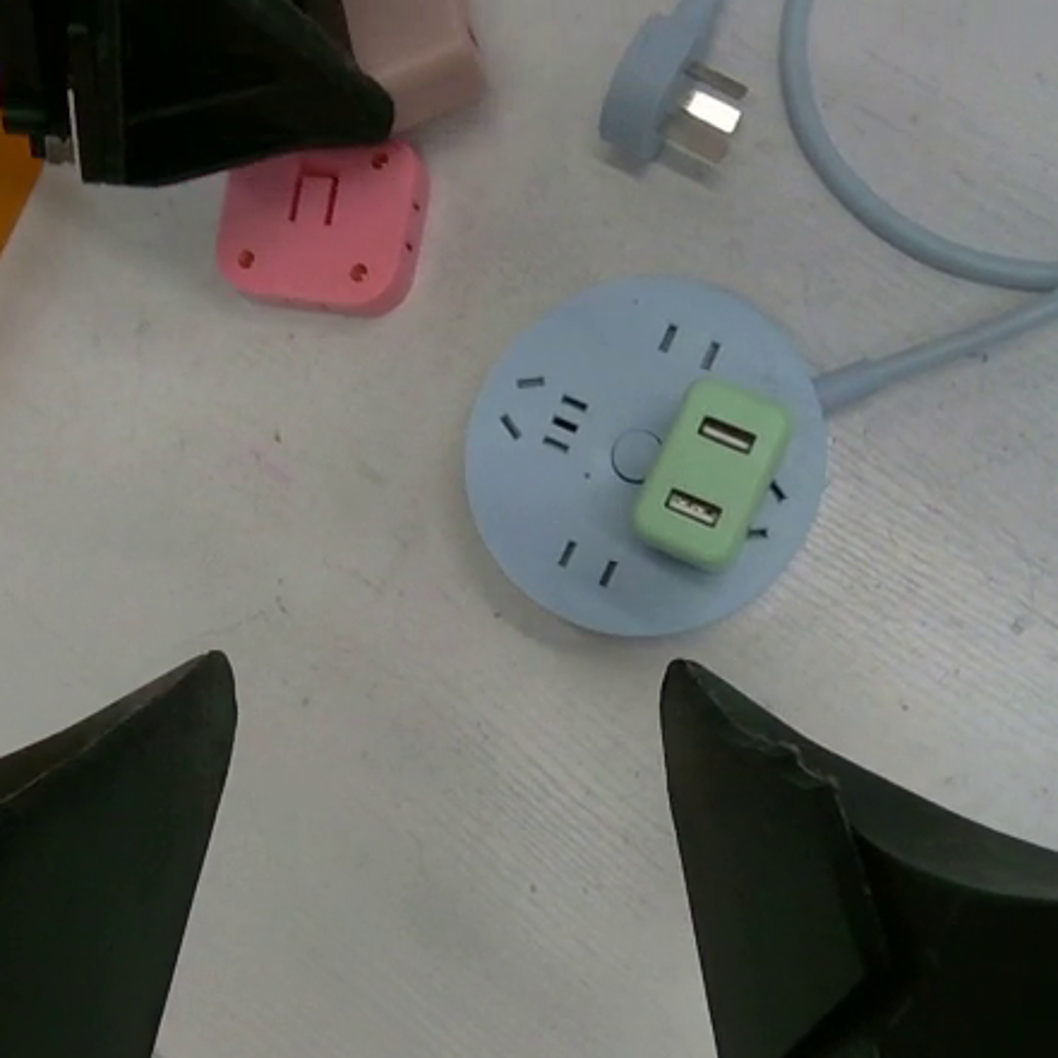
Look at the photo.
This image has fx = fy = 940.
- the round blue socket observed depth: 10 inches
- the plug at 720,454 breadth: 1 inch
- the plug at 720,454 depth value: 8 inches
- grip width for the round blue socket: 4 inches
